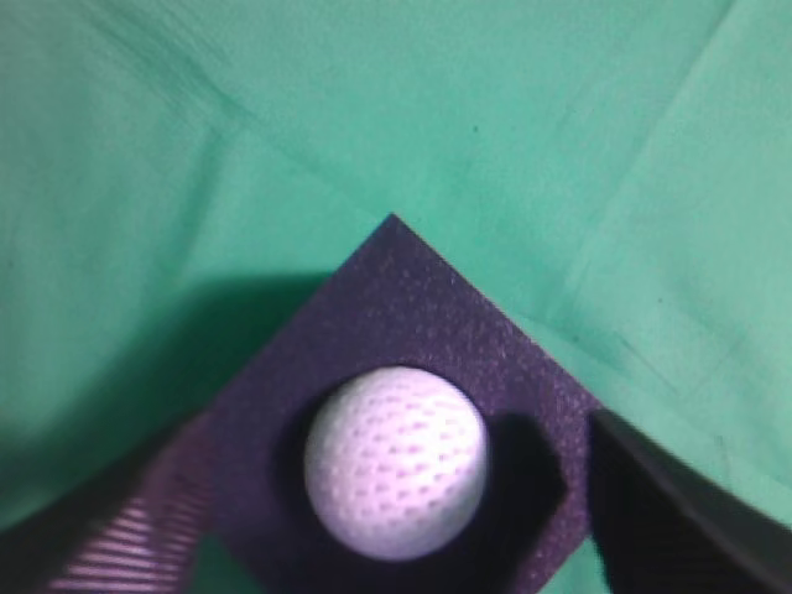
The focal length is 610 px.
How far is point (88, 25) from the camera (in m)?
0.254
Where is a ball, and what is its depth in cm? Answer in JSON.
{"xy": [394, 462], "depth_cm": 12.4}
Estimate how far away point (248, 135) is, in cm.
24.3
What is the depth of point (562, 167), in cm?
23.7
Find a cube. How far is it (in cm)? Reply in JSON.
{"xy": [408, 311], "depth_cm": 14.2}
